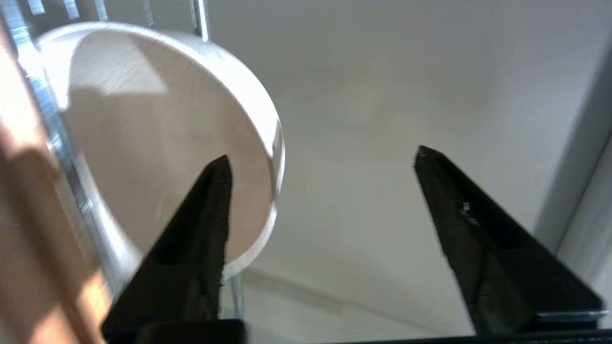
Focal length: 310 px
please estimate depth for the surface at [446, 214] 9.6 centimeters.
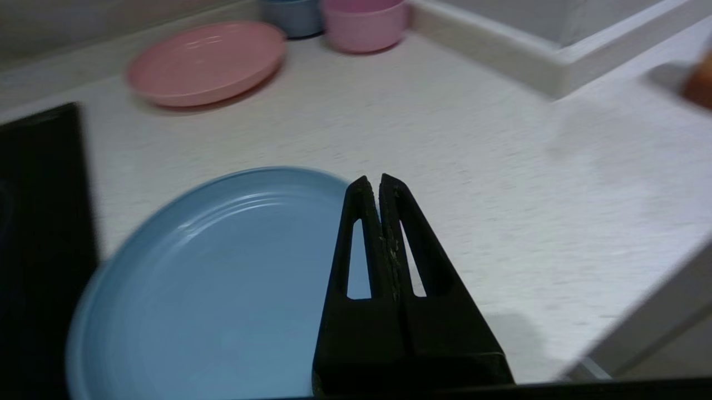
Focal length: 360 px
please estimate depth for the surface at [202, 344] 23.3 centimeters.
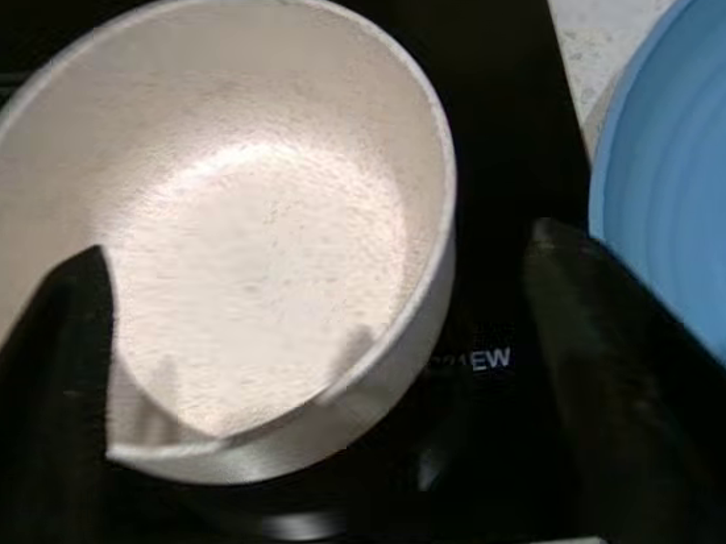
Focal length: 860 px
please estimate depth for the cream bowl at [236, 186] 24.6 centimeters.
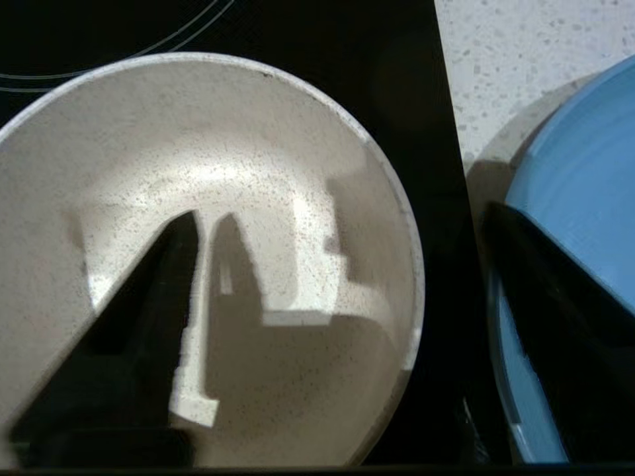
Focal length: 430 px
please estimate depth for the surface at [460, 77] 17.6 centimeters.
